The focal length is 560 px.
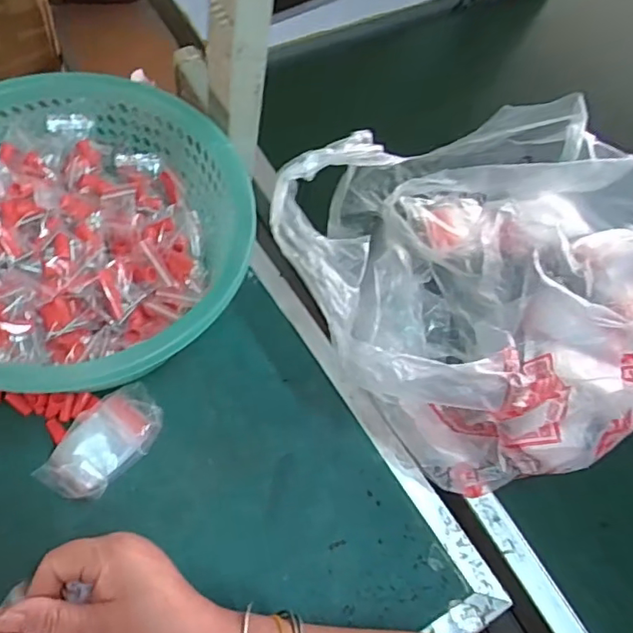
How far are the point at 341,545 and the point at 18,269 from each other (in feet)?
1.026

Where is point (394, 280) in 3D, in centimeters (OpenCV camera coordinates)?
(6.0, -2.7, 46.9)

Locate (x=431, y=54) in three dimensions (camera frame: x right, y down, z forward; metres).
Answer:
(0.159, -0.379, 0.881)

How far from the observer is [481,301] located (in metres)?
0.483

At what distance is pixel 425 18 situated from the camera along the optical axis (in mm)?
794

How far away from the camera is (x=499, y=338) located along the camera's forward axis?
0.438 metres

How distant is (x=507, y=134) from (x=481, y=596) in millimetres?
413

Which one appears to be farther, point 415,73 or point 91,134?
point 415,73

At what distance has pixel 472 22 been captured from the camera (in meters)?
0.851

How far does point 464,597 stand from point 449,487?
78 mm

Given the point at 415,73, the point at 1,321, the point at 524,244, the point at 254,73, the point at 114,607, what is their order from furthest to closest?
1. the point at 415,73
2. the point at 524,244
3. the point at 254,73
4. the point at 1,321
5. the point at 114,607

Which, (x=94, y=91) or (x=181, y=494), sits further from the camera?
(x=94, y=91)

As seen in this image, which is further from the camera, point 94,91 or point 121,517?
point 94,91

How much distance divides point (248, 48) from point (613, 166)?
347 mm

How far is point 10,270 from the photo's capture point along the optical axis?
38.0cm

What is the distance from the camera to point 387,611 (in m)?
0.390

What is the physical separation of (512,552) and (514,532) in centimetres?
1.4

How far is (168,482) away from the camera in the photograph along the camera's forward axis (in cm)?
40.3

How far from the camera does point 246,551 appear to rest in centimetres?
39.1

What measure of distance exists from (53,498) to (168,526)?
8.8 centimetres

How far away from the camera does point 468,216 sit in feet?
1.788

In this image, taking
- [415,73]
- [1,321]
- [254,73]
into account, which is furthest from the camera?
[415,73]

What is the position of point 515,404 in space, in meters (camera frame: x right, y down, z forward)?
(0.131, 0.061, 0.396)
